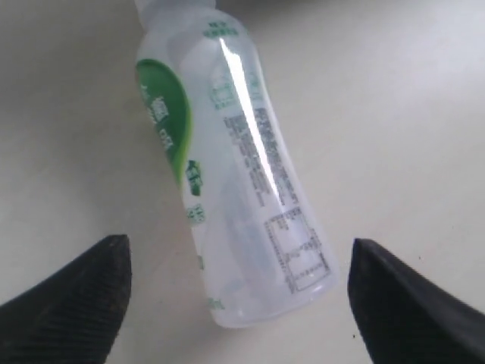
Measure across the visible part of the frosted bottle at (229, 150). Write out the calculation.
Actual span ≈ 5.3 cm
Edges: (172, 169), (281, 134)
Span in pixels = √((281 - 172)² + (169 - 134)²) = 114 px
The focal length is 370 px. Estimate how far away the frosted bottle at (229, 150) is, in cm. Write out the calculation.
Depth = focal length × actual span / span in pixels = 370 × 5.3 / 114 = 17.2 cm
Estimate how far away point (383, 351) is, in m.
0.097
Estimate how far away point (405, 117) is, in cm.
24.5
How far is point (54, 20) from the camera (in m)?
0.217
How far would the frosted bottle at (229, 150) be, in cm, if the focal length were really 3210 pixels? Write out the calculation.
Depth = focal length × actual span / span in pixels = 3210 × 5.3 / 114 = 149.2 cm
